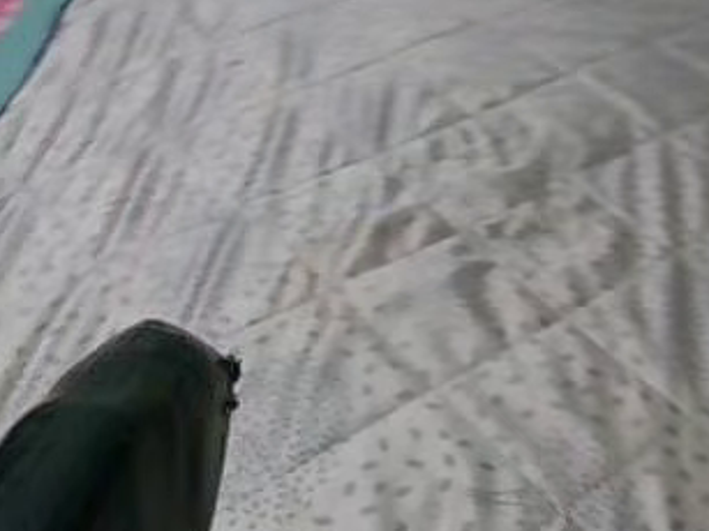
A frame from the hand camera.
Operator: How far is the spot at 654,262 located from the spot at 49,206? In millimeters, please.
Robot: approximately 374 mm
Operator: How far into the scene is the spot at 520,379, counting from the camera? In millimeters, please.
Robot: approximately 498 mm
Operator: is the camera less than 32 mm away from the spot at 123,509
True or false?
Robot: false
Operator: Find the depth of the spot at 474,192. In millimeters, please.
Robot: approximately 614 mm
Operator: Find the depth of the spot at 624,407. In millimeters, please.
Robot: approximately 481 mm
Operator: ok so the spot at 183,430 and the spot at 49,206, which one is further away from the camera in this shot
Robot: the spot at 49,206
